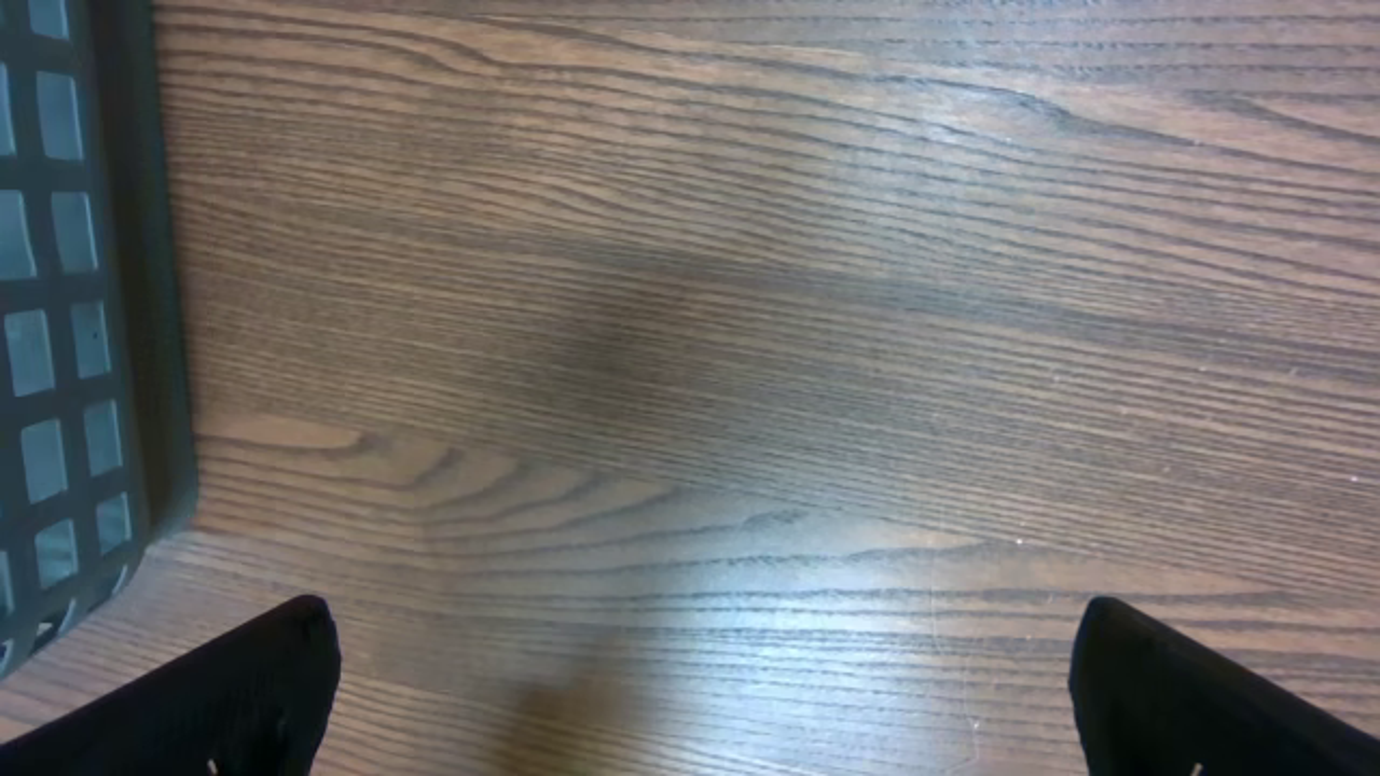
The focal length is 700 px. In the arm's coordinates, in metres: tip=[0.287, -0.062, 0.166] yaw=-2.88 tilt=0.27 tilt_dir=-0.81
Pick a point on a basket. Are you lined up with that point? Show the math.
Basket: at (65, 324)
Where the gripper would land: (752, 379)
Error right in the picture ≈ -0.233 m
Error up in the picture ≈ 0.021 m
Picture right, in the arm's axes = (cos(yaw), sin(yaw)) = (cos(-2.88), sin(-2.88)) = (-0.966, -0.259)
Picture up, in the arm's axes = (-sin(yaw), cos(yaw)) = (0.259, -0.966)
Move = error right × picture right + error up × picture up = -0.233 × (-0.966, -0.259) + 0.021 × (0.259, -0.966) = (0.231, 0.040) m
New position = tip + move = (0.287, -0.062) + (0.231, 0.040) = (0.518, -0.022) m
Distance to move = √(0.231² + 0.040²) = 0.234 m
Lined up (within 0.02 m)? 0.234 ≥ 0.02, so no
